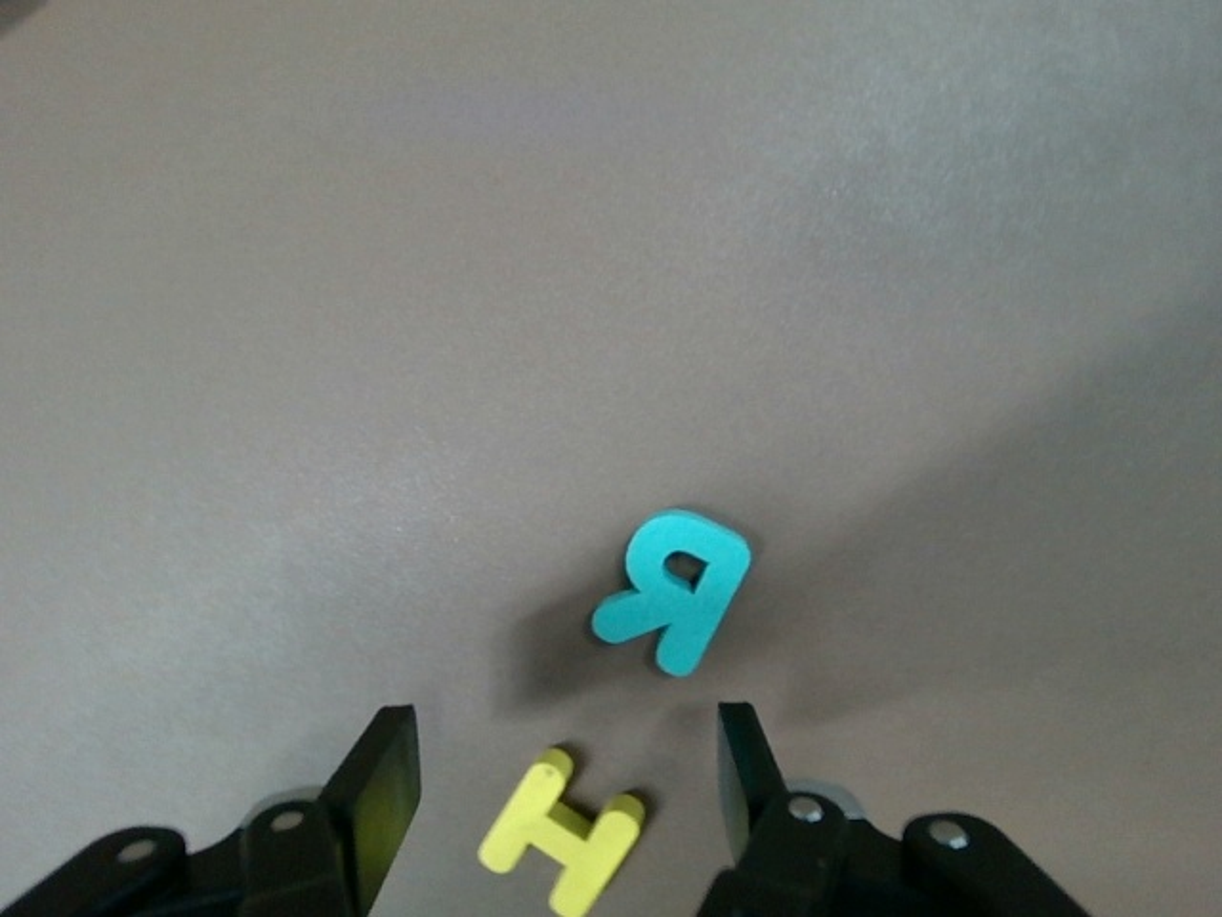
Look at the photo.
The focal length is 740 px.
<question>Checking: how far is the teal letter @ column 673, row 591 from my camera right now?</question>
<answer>16.4 centimeters</answer>
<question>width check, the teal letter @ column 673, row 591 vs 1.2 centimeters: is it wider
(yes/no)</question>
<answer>yes</answer>
